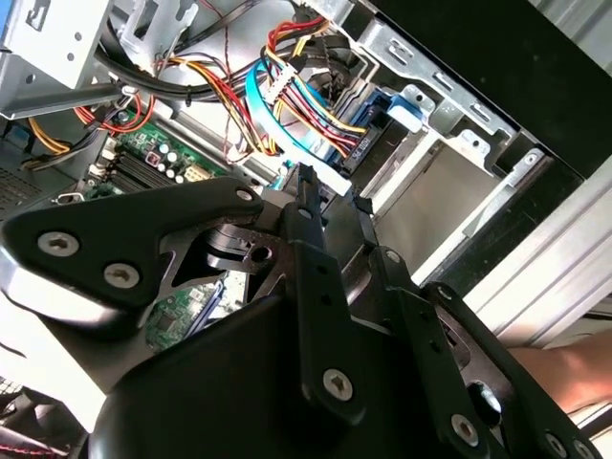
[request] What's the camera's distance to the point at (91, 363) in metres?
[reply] 0.06
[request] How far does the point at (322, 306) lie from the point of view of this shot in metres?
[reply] 0.08
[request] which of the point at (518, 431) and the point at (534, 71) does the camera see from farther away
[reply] point at (534, 71)
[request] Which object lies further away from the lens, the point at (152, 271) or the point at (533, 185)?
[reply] point at (533, 185)
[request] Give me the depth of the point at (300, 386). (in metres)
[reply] 0.06
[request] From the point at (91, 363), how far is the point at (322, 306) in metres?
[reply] 0.04
